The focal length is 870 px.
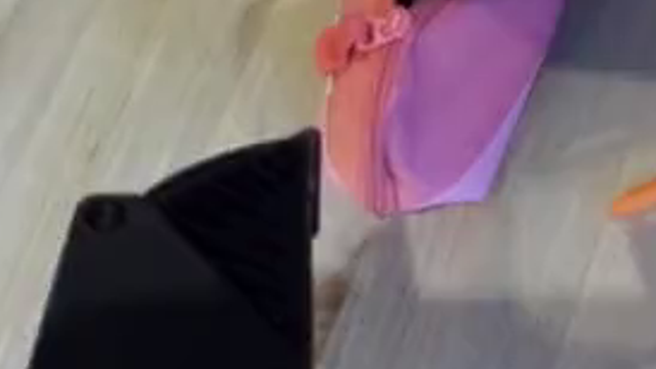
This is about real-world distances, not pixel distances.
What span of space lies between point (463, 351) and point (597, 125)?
0.376 ft

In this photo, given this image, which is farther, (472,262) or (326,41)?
(472,262)

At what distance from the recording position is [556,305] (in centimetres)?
37.5

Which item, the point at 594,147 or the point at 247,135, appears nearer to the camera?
the point at 594,147

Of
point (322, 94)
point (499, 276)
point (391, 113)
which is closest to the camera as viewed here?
point (391, 113)

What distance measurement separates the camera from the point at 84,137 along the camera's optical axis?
0.44 meters

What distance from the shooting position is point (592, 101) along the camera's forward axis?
15.32 inches

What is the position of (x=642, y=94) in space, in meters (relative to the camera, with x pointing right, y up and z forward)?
(0.139, 0.040, 0.386)

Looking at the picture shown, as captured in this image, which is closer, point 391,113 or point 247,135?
point 391,113

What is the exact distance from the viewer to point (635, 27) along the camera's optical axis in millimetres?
392

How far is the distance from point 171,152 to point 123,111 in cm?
3.5

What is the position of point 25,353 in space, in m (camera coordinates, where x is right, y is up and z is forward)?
(-0.143, -0.079, 0.420)

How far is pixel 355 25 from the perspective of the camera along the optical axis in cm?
32.1

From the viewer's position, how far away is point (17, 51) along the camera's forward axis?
1.502 feet

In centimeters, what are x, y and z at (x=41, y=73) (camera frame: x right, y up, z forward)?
(-15.0, 5.8, 45.2)

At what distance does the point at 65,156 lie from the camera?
43.8 cm

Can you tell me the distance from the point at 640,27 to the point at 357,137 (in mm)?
149

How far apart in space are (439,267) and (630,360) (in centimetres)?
8.6

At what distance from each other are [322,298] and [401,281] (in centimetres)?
3.6

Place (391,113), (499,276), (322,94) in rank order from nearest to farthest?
1. (391,113)
2. (499,276)
3. (322,94)

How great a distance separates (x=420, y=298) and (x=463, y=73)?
106mm

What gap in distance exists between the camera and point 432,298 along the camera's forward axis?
0.39 m

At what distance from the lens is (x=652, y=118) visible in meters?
0.38
